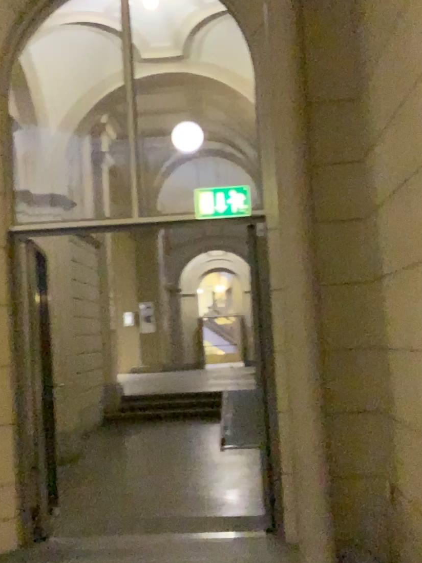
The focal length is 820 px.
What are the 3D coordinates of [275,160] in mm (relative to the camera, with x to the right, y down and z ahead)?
(365, -682, 4656)

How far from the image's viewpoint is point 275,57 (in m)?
4.71

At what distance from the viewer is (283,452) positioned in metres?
4.63

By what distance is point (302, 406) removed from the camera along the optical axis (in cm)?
458

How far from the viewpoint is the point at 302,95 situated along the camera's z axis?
4779mm

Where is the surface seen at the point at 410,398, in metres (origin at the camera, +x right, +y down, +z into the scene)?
(0.92, 0.54, 3.85)

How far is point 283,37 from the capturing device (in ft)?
15.6

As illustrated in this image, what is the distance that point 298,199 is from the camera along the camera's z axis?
15.3 ft

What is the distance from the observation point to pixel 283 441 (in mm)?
4618

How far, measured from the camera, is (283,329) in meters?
4.59

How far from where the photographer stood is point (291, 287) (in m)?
4.60
